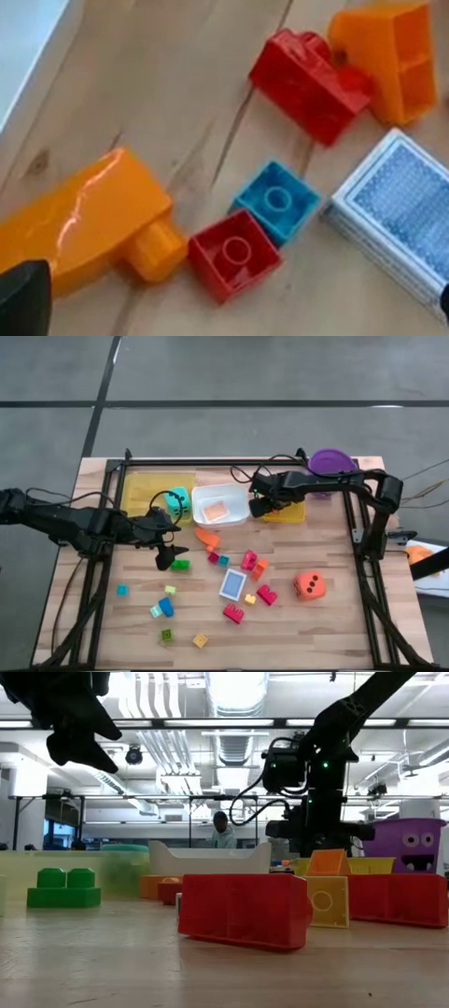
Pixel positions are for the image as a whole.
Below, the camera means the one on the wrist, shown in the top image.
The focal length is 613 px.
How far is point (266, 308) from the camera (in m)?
0.293
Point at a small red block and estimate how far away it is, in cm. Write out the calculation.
Location: (232, 253)
Edges: (196, 277), (264, 233)
Apparent span = √((264 - 196)² + (277 - 233)²) = 81 px
Real span ≈ 3.8 cm
Distance = focal length · real span / apparent span = 613 · 3.8 / 81 = 28.8 cm
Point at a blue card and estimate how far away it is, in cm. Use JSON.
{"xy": [427, 214], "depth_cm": 31.5}
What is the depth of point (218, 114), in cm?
34.1
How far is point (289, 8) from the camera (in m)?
0.392
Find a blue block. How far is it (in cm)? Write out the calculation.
Location: (274, 198)
Edges: (249, 182), (301, 225)
Apparent span = √((301 - 249)² + (225 - 182)²) = 67 px
Real span ≈ 3.3 cm
Distance = focal length · real span / apparent span = 613 · 3.3 / 67 = 30.2 cm
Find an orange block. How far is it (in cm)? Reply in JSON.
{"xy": [65, 225], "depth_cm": 26.3}
